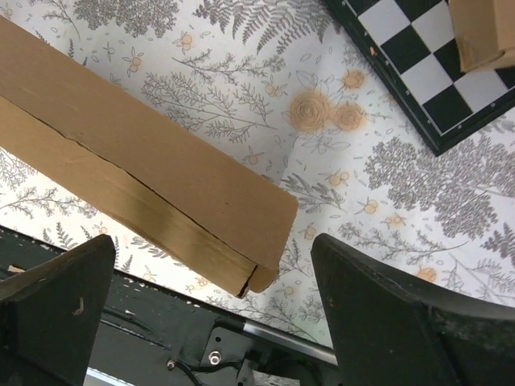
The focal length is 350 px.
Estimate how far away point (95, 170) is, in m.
0.200
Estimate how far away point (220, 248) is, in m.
0.198
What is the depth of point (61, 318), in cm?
9.8
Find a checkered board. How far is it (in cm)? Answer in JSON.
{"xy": [451, 100], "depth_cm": 33.3}
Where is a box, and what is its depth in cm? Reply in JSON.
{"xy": [152, 176], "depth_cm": 19.1}
